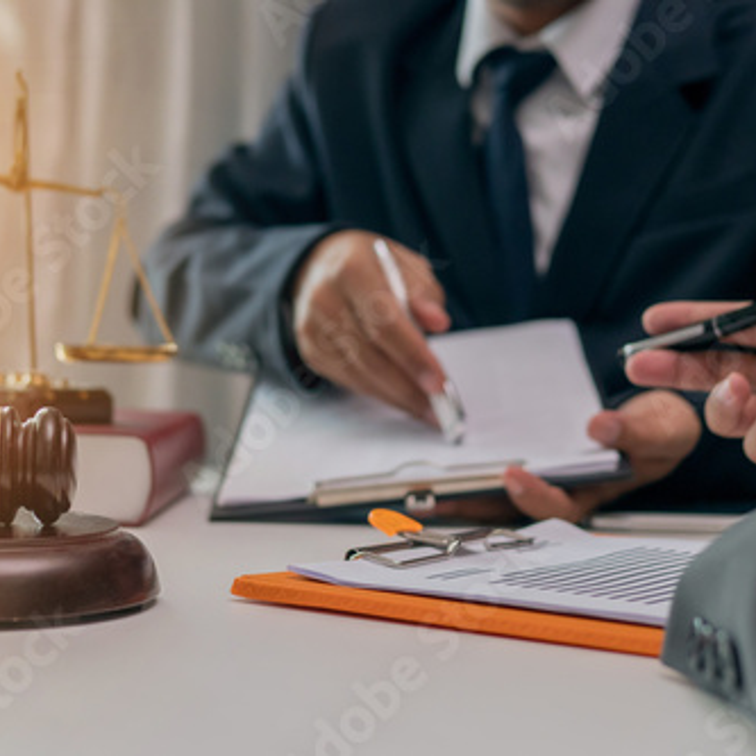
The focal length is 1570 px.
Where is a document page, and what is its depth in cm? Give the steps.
Pixel: (393, 443)
Edge pixels: (230, 462), (593, 389)
Size in pixels = √((593 − 230)² + (462 − 389)²) = 370 px
True size ≈ 26.5 cm
Depth = focal length × true size ÷ size in pixels = 1570 × 26.5 ÷ 370 = 112.4 cm
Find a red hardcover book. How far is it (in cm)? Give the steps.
Pixel: (137, 464)
Edge pixels: (73, 498), (200, 425)
Size in pixels = √((200 − 73)² + (498 − 425)²) = 146 px
True size ≈ 9.5 cm
Depth = focal length × true size ÷ size in pixels = 1570 × 9.5 ÷ 146 = 102.2 cm
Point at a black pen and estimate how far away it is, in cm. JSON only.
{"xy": [734, 321], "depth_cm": 97.1}
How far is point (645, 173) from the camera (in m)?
1.322
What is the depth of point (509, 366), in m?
1.169
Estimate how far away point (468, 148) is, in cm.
138.9
